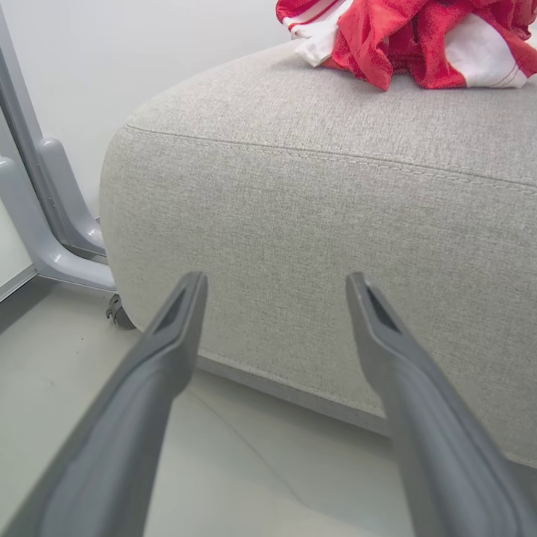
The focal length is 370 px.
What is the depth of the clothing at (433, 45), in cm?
28.8
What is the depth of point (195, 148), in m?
0.28
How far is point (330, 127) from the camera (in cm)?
25.3
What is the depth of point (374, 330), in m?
0.08
